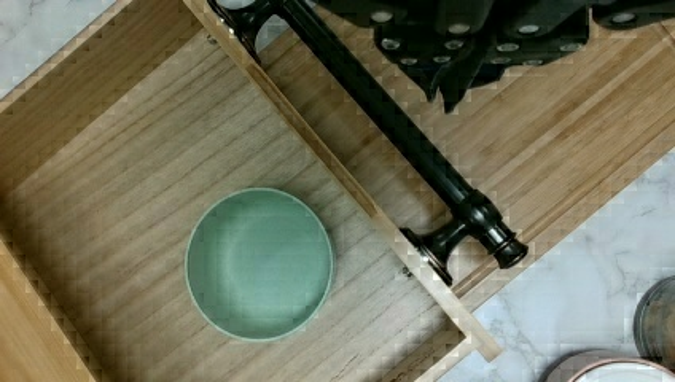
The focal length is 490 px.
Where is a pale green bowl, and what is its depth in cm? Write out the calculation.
Position in the image: (260, 265)
Edge pixels: (194, 297), (325, 232)
Size in pixels = √((325 - 194)² + (297 - 232)²) = 146 px
Physical size ≈ 11.2 cm
Distance = focal length × physical size / size in pixels = 490 × 11.2 / 146 = 37.6 cm
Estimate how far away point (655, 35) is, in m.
0.41
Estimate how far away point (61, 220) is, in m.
0.43
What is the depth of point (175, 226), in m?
0.42
